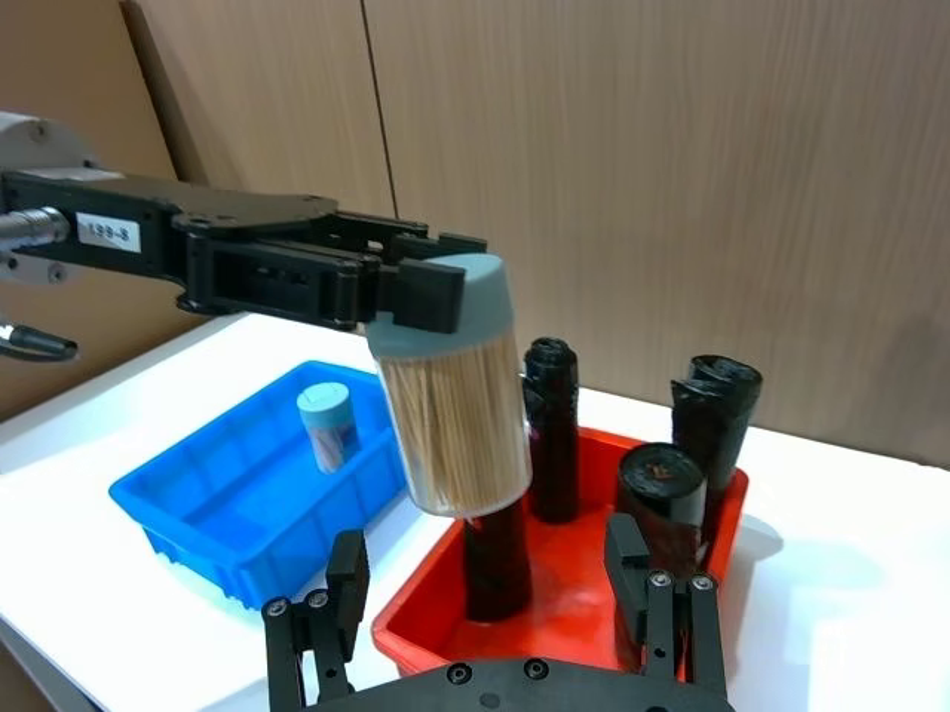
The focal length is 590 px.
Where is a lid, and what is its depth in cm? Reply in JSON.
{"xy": [324, 407], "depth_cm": 53.6}
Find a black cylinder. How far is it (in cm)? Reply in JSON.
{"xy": [549, 359], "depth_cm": 43.0}
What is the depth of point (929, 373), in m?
0.48
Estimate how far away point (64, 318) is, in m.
0.78
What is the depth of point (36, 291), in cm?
75.6
